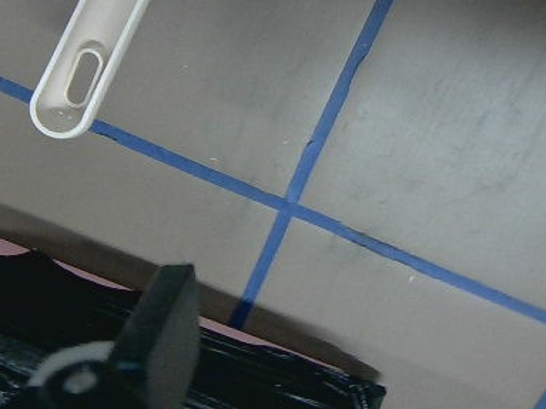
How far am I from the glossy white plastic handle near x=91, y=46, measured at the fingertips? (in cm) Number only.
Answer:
24.4
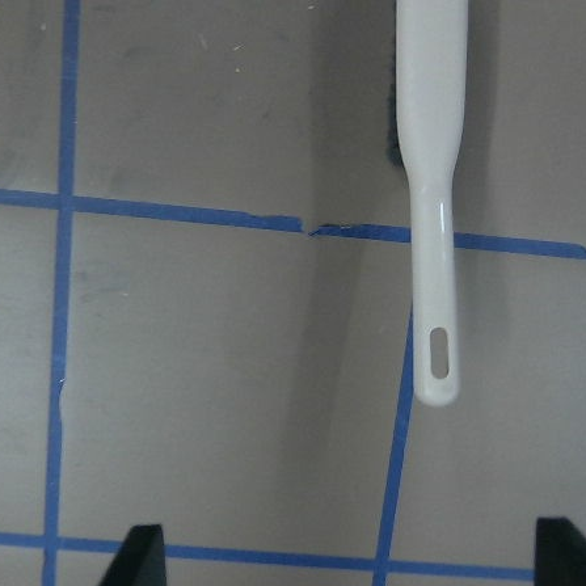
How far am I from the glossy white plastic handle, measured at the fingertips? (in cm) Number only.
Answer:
28.1
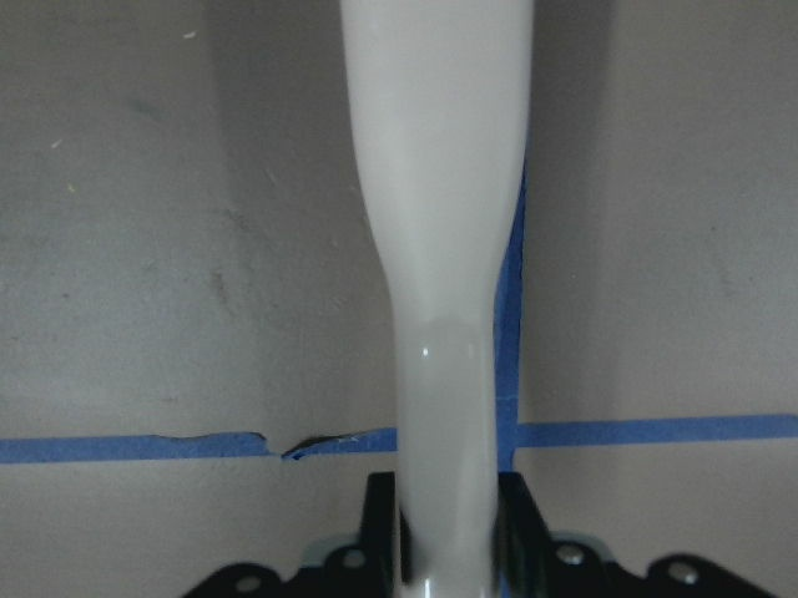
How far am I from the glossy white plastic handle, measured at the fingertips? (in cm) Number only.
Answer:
11.4
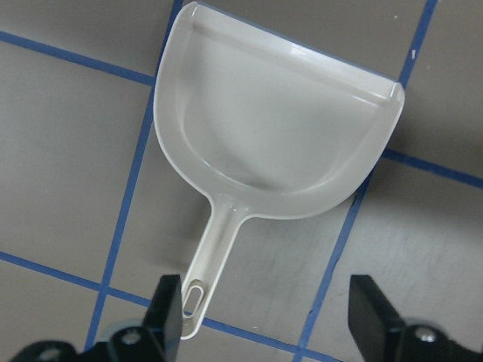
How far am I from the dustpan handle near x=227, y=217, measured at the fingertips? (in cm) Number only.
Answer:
22.0
